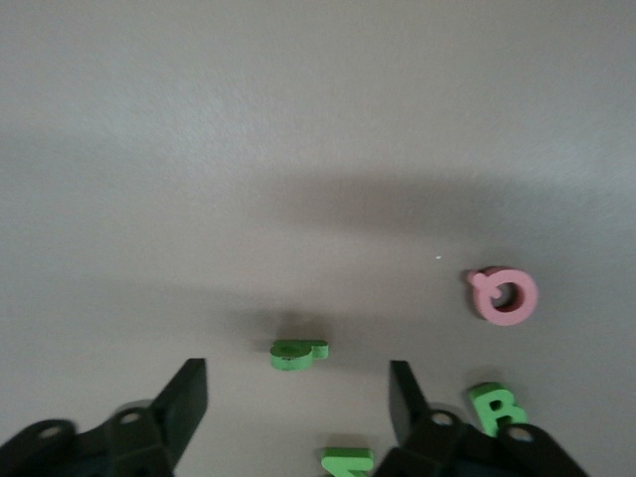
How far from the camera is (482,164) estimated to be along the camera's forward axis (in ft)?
0.68

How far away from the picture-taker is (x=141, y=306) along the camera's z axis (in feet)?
0.75

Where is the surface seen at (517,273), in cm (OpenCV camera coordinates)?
(10.8, 1.7, 21.1)

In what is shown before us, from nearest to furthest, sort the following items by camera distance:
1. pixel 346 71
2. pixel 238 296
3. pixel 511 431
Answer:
pixel 511 431, pixel 346 71, pixel 238 296

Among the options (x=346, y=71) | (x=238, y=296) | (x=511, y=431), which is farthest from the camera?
(x=238, y=296)

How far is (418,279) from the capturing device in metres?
0.22

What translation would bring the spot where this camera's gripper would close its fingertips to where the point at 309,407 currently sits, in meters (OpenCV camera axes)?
(0.003, 0.040, 0.072)

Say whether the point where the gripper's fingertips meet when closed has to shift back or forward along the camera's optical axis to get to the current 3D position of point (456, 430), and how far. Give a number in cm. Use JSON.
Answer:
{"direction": "back", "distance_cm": 6.0}

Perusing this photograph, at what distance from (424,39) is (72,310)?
0.823 ft

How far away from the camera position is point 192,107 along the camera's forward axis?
20.6 cm

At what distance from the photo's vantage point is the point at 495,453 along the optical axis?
101 millimetres

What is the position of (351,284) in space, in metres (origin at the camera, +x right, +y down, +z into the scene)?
(0.017, 0.024, 0.222)

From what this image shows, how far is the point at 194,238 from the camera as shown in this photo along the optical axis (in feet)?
0.72

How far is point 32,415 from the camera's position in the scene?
9.54 inches

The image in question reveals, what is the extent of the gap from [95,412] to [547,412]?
0.918 feet

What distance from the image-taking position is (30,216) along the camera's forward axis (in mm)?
219

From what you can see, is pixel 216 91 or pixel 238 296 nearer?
pixel 216 91

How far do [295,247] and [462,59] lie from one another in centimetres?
13.3

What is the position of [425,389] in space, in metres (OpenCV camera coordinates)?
(0.063, 0.089, 0.232)

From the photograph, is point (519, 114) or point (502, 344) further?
point (502, 344)

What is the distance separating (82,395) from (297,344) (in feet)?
0.46

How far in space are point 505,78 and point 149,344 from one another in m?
0.25

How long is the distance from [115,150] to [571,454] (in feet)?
1.07

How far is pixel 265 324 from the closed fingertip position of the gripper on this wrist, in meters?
0.07

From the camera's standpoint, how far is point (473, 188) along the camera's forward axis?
21.0 cm

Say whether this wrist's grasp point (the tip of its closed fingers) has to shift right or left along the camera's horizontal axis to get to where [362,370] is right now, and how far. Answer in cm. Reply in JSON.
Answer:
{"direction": "right", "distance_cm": 3.5}
